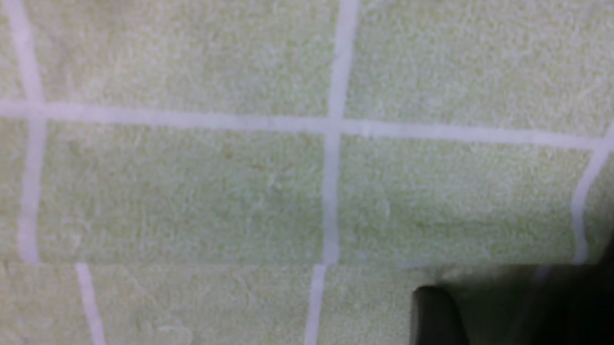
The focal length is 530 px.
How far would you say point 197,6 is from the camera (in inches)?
3.09

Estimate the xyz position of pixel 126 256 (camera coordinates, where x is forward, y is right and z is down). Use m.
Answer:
(0.101, -0.034, 0.016)

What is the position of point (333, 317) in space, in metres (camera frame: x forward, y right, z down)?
(0.117, 0.006, 0.032)

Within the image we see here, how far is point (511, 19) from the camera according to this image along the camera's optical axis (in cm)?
7.9

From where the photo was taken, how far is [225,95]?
86 mm

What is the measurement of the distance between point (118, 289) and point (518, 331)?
0.291 ft

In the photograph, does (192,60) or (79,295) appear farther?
(79,295)

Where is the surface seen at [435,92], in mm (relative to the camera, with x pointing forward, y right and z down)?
(86, 21, -13)

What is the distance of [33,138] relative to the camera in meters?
0.09

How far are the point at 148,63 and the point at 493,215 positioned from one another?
2.62 inches

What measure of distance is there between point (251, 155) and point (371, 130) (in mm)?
21

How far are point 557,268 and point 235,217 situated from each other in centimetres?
6.7

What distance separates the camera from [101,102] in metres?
0.09

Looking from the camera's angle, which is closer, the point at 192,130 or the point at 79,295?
the point at 192,130

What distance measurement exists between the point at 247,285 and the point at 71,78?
0.171ft

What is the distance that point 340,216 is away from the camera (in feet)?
0.33

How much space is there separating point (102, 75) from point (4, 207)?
0.03m

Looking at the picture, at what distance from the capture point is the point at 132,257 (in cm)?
10.1

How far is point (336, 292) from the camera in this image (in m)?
0.11

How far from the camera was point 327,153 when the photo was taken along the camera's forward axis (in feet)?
0.30
